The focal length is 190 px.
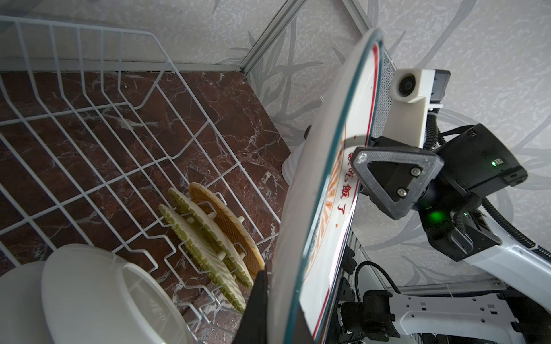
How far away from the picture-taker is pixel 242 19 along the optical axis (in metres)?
0.54

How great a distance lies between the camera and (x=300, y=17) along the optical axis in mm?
611

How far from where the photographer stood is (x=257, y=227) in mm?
465

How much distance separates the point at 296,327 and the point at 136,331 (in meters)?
0.15

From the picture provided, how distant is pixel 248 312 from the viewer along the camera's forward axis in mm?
69

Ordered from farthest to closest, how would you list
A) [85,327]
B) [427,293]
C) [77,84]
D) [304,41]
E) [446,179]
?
[427,293] → [304,41] → [77,84] → [446,179] → [85,327]

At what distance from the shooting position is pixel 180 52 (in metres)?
0.50

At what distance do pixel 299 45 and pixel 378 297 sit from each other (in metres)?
0.72

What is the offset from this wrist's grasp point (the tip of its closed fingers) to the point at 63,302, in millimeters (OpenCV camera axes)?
(-135, 28, 28)

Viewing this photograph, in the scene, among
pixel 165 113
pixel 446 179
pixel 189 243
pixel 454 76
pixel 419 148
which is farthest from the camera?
pixel 454 76

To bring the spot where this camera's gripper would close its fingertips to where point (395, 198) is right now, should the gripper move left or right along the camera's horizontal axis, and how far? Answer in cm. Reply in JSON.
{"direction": "right", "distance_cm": 11.4}

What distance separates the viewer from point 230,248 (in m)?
0.21

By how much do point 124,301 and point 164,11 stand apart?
1.541 ft

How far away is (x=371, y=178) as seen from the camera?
0.17 metres

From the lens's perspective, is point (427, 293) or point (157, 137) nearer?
point (157, 137)

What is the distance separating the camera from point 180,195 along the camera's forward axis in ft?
0.74

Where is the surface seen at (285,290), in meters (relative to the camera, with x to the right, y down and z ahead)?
(0.004, 0.038, 0.067)

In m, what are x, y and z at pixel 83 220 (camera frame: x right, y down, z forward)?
(-0.257, 0.062, 0.260)

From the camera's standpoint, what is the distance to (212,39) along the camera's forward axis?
53.6 cm

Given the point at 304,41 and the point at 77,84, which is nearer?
the point at 77,84

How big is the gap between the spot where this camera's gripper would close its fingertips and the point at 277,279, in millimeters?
29

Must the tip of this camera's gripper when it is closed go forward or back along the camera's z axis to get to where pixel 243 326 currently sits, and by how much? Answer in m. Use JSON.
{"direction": "back", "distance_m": 0.032}

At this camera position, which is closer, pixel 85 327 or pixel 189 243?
pixel 85 327

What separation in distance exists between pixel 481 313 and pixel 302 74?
70.4 centimetres

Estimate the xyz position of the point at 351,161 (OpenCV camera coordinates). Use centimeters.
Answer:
(6.5, -0.8, 16.5)

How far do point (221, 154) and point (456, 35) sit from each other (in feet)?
2.10

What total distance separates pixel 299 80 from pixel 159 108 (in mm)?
465
